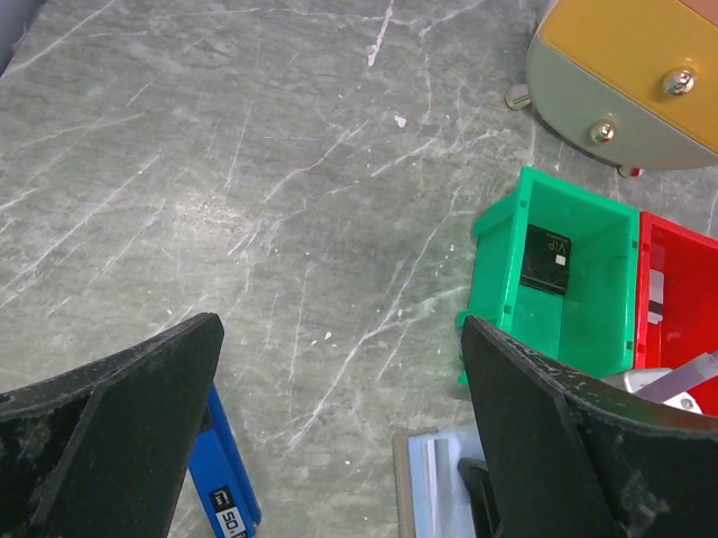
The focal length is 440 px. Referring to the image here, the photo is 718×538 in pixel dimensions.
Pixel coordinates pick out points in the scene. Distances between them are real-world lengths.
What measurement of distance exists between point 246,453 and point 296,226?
0.187 metres

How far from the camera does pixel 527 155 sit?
0.466 meters

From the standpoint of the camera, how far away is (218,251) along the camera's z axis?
36.1 cm

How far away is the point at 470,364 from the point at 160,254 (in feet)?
0.938

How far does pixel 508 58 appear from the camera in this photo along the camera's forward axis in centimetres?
48.9

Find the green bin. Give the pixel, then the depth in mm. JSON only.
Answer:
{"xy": [600, 286], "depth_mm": 392}

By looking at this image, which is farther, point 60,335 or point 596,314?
point 596,314

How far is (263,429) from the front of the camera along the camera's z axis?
0.339 m

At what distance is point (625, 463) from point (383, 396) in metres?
0.313

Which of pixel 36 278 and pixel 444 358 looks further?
pixel 444 358

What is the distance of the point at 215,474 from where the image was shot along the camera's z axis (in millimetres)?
286

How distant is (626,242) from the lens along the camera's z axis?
14.76 inches

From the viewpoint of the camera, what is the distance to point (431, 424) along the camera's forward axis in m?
0.374

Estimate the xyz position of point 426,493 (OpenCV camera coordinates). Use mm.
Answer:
(57, 183, 359)

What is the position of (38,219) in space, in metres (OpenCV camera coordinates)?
(-0.244, -0.040, 0.332)

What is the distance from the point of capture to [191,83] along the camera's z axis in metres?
0.387

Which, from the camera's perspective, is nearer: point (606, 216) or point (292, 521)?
point (292, 521)

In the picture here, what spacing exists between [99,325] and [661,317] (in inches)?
20.73
